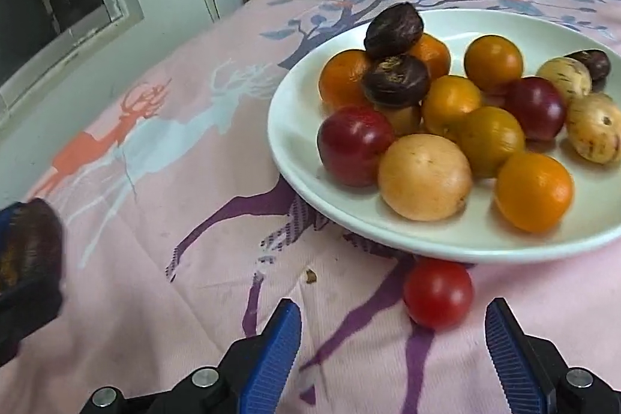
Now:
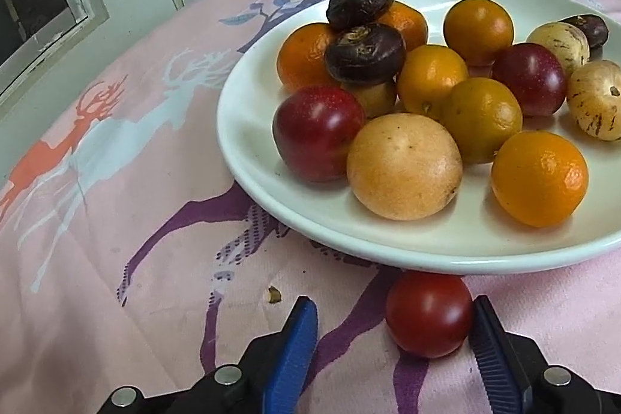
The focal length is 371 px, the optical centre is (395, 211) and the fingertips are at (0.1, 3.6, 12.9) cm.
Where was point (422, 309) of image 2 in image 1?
[432, 290]
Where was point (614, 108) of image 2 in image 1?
[604, 136]
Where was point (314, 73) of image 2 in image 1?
[350, 93]
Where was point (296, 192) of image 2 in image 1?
[334, 193]
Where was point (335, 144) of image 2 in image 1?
[369, 155]
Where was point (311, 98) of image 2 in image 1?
[350, 117]
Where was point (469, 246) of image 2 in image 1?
[473, 242]
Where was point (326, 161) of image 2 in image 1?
[361, 169]
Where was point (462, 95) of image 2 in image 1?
[475, 121]
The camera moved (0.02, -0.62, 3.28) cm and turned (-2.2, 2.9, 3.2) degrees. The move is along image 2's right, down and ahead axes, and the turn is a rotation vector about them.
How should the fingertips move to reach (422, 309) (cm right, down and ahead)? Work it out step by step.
In image 1: (432, 290)
Lens distortion: small
With the camera's turn undone = (432, 290) rotated by (2.2, -2.9, -3.2) degrees = (417, 273)
Disparity in y = 273 − 309 = -36 px
Pixels from centre = 273 − 211 = 62 px
Depth = (focal length × move down − pixels from centre × move ahead) ÷ disparity = (371 × (-0.62) − 62 × 3.28) ÷ (-36) = (-230.02 − 203.36) ÷ (-36) = -433.38 ÷ (-36) = 12.0 cm
Right of the camera = (x − centre x) × depth ÷ focal length = (422 − 395) × 12.0 ÷ 371 = 0.9 cm
Down from the camera = (y − centre y) × depth ÷ focal length = (309 − 211) × 12.0 ÷ 371 = 3.2 cm
From the fingertips = (right, down, depth) − fingertips = (0.9, 3.2, 12.0) − (0.1, 3.6, 12.9) = (0.8, -0.4, -0.9) cm
Between the fingers? yes
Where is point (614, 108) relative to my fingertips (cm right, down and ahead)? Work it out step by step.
In image 1: (604, 136)
Lens distortion: too large to triangulate
Depth by eye ≈ 14.3 cm
Right of the camera ≈ 10.0 cm
Down from the camera ≈ -4.7 cm
From the fingertips = (right, down, depth) − fingertips = (10.0, -4.7, 14.3) − (0.1, 3.6, 12.9) = (9.9, -8.3, 1.4) cm
Between the fingers? no
